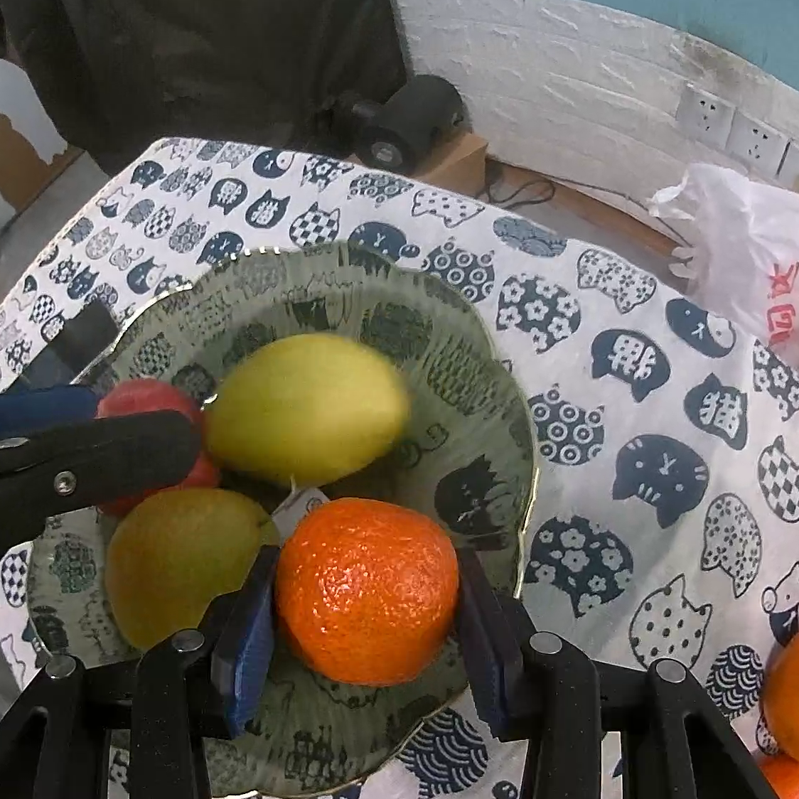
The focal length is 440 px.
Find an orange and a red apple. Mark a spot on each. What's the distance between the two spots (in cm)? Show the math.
Orange: pixel (365, 572), depth ≈ 9.1 cm
Red apple: pixel (136, 396), depth ≈ 18.0 cm
Offset across the image ≈ 11.6 cm
Depth offset = 18.0 - 9.1 = 8.9 cm
Distance = √(offset across the image² + depth offset²) = √(11.6² + 8.9²) = 14.6 cm
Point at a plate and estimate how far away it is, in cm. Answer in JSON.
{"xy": [463, 463], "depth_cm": 18.7}
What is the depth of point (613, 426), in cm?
16.4
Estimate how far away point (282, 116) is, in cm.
54.4
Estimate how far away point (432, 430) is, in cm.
19.8
